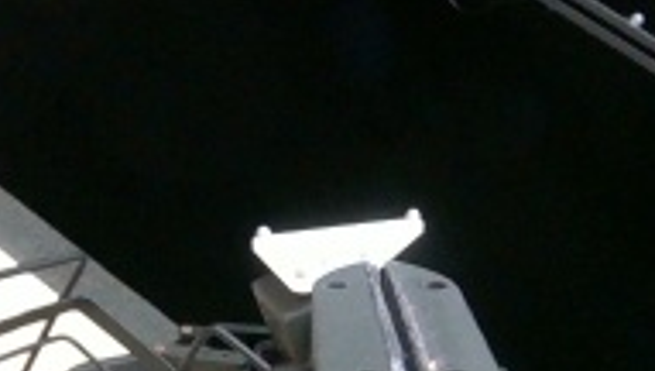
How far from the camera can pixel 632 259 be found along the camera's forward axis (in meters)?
1.14

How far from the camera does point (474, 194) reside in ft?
3.97

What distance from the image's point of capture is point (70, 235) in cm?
151.6

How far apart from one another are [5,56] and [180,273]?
0.56 m

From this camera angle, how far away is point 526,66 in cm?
115.2

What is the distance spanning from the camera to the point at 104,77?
1.43 meters

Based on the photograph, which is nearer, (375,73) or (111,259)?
(375,73)

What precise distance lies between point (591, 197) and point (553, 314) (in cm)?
19.8

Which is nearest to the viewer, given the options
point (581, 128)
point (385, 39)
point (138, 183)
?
point (581, 128)

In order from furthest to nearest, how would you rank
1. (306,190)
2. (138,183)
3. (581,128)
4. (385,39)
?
(138,183), (306,190), (385,39), (581,128)

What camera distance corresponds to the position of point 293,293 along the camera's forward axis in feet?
1.05

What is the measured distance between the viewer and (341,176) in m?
1.29

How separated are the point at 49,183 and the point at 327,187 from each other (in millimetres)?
605

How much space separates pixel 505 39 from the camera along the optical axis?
3.794ft

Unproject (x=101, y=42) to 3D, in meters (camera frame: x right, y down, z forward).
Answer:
(-0.422, -0.261, 1.417)

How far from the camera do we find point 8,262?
46.0cm

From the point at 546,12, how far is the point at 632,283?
16.90 inches

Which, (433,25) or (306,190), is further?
(306,190)

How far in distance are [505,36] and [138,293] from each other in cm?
84.3

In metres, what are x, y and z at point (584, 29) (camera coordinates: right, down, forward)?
(0.349, -0.209, 1.049)

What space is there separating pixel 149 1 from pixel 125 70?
5.26 inches

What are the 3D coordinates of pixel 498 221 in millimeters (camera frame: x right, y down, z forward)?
(275, 60, 1205)

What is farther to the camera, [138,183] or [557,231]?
[138,183]
